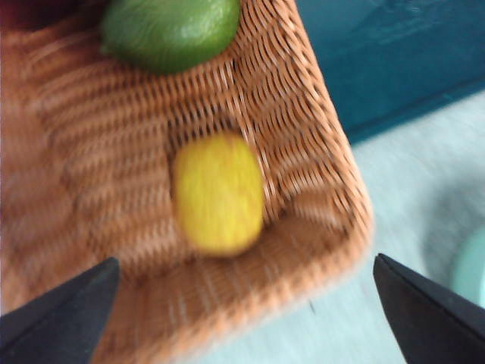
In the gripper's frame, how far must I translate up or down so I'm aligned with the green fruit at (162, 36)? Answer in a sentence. It's 80 millimeters up.
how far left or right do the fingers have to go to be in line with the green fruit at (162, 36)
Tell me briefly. 48 millimeters to the left, more or less.
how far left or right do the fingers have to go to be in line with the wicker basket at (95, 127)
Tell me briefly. 101 millimeters to the left, more or less.
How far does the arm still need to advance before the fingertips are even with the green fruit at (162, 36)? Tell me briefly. 102 millimeters more.
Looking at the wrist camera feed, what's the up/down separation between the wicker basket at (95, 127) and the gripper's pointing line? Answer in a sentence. You need 26 millimeters up.
